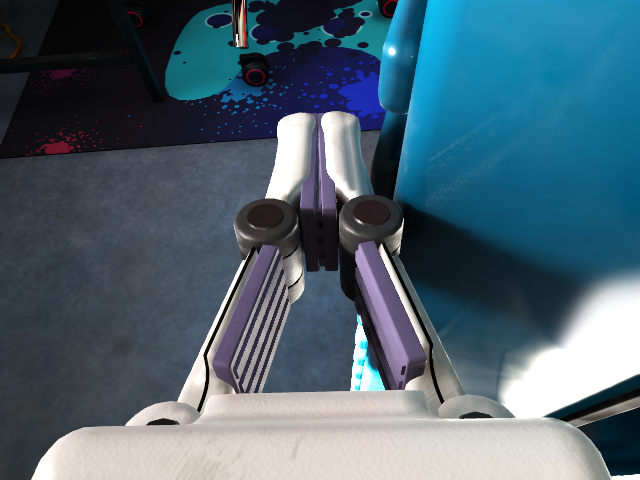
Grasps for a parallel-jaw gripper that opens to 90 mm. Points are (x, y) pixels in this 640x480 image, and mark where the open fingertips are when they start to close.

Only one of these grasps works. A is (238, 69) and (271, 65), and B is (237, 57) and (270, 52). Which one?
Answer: A

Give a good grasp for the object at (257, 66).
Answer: [[237, 64], [274, 72]]

